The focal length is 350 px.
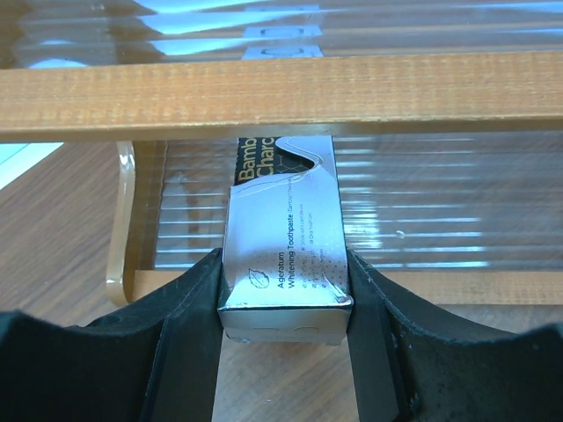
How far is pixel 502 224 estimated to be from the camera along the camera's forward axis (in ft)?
0.78

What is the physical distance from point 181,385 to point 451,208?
216 millimetres

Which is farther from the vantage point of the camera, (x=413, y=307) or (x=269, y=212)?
(x=269, y=212)

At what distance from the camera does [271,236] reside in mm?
134

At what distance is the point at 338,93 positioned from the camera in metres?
0.09

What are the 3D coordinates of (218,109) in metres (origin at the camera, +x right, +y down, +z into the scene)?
(-0.019, -0.029, 0.092)

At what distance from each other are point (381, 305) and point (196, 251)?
174mm

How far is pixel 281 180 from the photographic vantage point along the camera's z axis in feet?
0.48

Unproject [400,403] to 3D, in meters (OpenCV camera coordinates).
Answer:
(0.024, 0.041, 0.074)

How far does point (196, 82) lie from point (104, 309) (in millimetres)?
203

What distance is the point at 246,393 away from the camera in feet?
0.71

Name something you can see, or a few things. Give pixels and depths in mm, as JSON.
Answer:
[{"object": "shelf", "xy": [264, 92], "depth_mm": 93}, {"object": "toothpaste carton", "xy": [281, 220], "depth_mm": 138}]

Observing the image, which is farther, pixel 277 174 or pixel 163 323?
pixel 277 174

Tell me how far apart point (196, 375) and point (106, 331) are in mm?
45

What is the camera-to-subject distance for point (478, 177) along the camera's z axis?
0.25 m

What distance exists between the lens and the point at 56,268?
248mm

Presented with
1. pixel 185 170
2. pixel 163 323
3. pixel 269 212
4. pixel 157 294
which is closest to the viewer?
pixel 163 323

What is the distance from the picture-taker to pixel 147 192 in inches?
9.23
